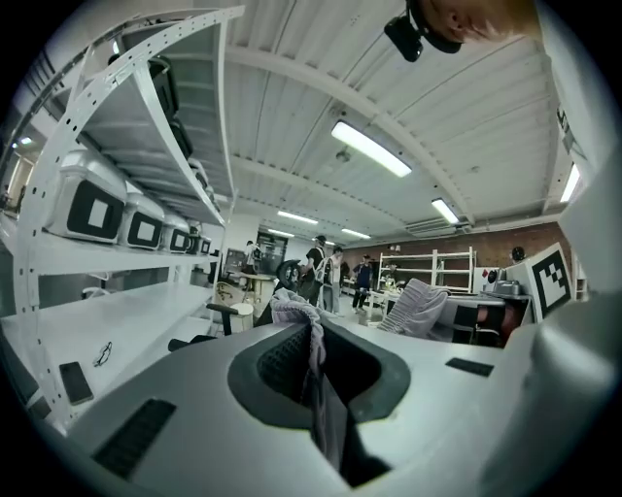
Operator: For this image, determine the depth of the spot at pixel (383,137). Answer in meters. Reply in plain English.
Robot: The z-distance from the camera to the spot at pixel (383,137) is 1.5 meters.
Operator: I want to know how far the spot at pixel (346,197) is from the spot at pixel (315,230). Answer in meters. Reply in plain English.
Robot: The spot at pixel (315,230) lies at a distance from the spot at pixel (346,197) of about 1.9 meters.
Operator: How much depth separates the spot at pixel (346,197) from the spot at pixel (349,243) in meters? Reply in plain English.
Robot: Measured from the camera, the spot at pixel (349,243) sits behind the spot at pixel (346,197) by 1.9 meters.
